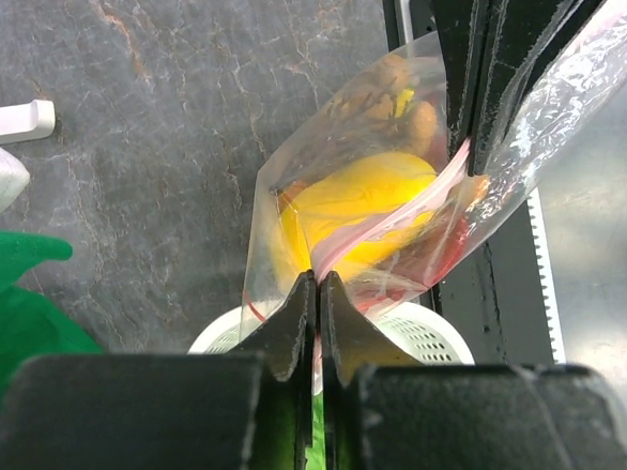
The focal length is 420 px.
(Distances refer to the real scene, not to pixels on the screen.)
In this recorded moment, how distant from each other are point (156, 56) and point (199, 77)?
51mm

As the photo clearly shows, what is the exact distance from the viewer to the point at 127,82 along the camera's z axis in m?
0.441

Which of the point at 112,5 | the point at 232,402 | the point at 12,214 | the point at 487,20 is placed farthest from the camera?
the point at 112,5

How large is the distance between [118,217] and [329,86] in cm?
25.9

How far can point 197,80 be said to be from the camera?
17.56 inches

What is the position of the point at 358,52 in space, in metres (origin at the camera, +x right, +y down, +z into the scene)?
(0.051, -0.204, 0.464)

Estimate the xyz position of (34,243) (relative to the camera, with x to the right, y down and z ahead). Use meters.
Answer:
(-0.111, 0.003, 0.168)

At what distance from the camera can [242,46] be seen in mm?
455

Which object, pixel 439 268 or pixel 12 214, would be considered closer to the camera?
pixel 439 268

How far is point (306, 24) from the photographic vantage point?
464 millimetres

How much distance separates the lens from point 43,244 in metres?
0.171

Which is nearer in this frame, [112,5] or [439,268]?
[439,268]

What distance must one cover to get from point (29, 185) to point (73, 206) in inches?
1.90

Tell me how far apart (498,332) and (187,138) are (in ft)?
1.245

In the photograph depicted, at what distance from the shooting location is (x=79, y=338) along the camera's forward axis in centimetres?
38.0

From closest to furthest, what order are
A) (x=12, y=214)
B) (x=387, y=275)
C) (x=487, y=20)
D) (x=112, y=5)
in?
(x=487, y=20)
(x=387, y=275)
(x=12, y=214)
(x=112, y=5)

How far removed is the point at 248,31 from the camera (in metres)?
0.458

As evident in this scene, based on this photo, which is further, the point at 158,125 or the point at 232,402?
the point at 158,125

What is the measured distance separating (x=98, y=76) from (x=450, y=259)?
0.424 meters

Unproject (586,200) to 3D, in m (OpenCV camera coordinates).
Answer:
(0.305, -0.038, 0.456)

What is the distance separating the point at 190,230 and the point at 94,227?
94mm

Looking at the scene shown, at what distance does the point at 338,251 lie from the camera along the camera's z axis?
5.15 inches

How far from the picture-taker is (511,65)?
107 millimetres
